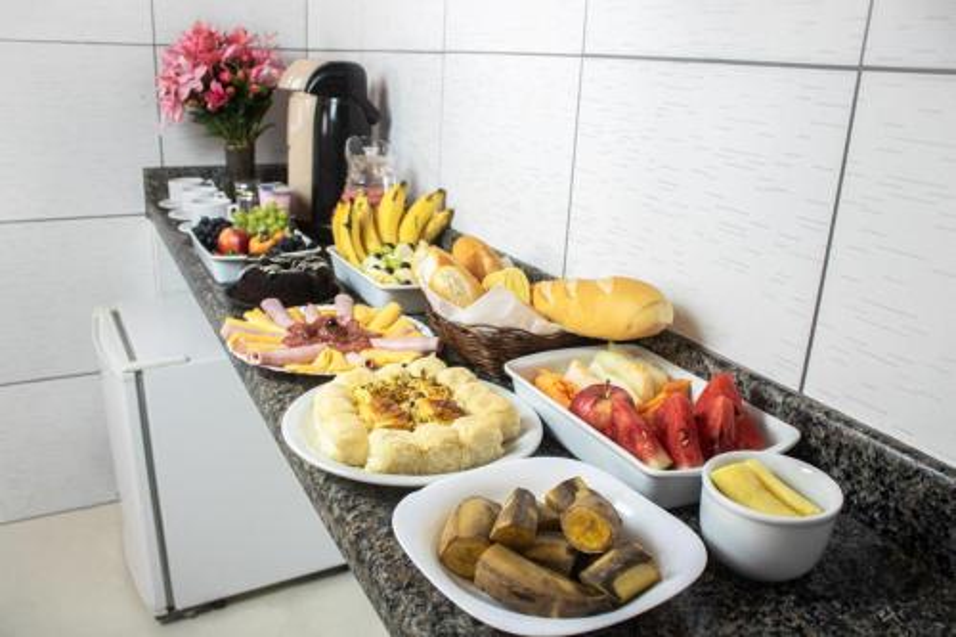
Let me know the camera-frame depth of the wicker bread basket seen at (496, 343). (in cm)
I'd say 127.3 centimetres.
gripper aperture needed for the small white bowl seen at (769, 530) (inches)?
I'd say 4.2 inches.
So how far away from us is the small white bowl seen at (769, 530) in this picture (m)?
I'd say 0.935 metres.
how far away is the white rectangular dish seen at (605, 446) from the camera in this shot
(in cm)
107.2 centimetres or so.
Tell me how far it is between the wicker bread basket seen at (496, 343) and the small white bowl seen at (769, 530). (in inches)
Around 16.4 inches.
